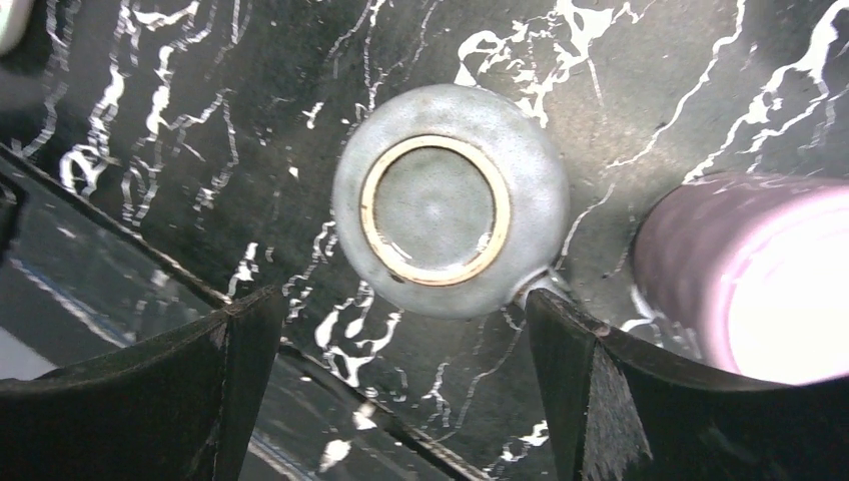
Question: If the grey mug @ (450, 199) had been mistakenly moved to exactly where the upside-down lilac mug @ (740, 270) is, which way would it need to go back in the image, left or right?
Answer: Left

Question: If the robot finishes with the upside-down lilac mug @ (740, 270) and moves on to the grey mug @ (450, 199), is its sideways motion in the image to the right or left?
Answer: Left

